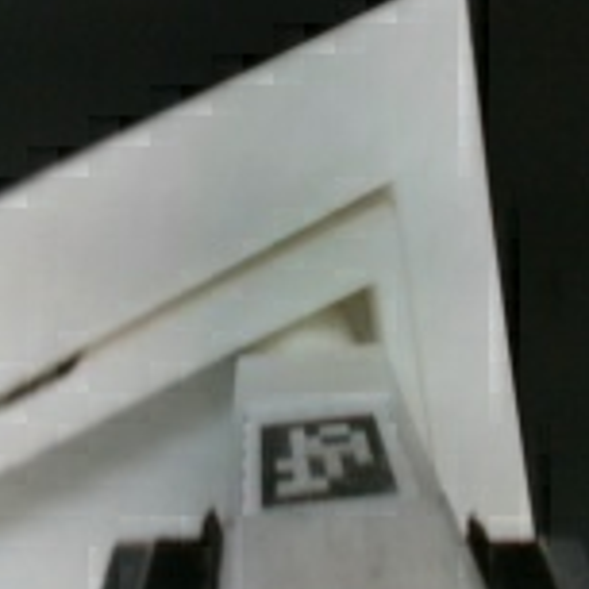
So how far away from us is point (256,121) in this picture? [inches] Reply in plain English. The estimated depth of point (256,121) from the camera is 5.1 inches.
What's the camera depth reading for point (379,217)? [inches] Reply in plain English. The camera sees point (379,217) at a depth of 5.3 inches.
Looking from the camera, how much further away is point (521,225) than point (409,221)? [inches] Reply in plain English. Along the depth axis, point (521,225) lies beyond point (409,221) by 1.2 inches.
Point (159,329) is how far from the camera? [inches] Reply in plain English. From the lens, point (159,329) is about 5.3 inches away.
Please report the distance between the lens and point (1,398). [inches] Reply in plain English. The camera's distance to point (1,398) comes out to 5.2 inches.
